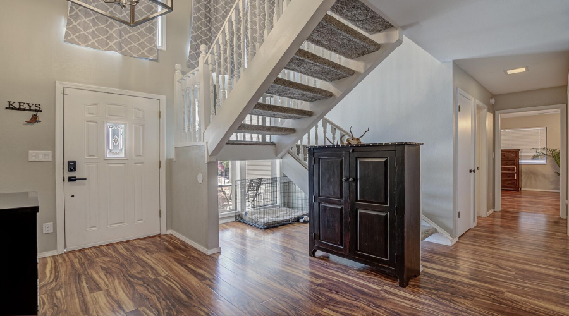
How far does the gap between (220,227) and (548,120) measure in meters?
9.72

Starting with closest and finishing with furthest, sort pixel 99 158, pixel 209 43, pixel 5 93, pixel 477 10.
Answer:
pixel 477 10, pixel 5 93, pixel 99 158, pixel 209 43

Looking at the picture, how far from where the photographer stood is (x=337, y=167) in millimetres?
2826

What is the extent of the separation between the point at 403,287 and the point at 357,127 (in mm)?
2733

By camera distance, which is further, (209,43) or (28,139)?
(209,43)

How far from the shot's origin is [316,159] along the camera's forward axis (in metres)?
3.04

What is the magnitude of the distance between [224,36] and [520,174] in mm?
9788

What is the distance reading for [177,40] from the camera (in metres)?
4.10

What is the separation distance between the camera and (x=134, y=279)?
2.57m

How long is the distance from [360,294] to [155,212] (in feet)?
9.72

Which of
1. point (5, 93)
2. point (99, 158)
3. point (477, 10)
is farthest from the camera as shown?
point (99, 158)

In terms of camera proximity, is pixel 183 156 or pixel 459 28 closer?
pixel 459 28

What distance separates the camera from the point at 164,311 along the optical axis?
204 cm

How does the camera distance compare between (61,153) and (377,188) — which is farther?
(61,153)

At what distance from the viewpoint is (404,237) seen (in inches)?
93.7

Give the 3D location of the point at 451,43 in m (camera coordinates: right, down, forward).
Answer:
(1.80, -1.24, 3.08)

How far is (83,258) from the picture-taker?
3.10 metres

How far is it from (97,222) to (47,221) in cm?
49

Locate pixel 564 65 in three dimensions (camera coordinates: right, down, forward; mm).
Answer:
(3719, -1229, 3793)

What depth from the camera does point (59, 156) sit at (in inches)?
126

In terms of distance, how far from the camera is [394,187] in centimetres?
242

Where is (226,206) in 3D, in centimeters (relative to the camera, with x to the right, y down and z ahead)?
(-98, 82, 487)

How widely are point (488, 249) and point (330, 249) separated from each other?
1.97m
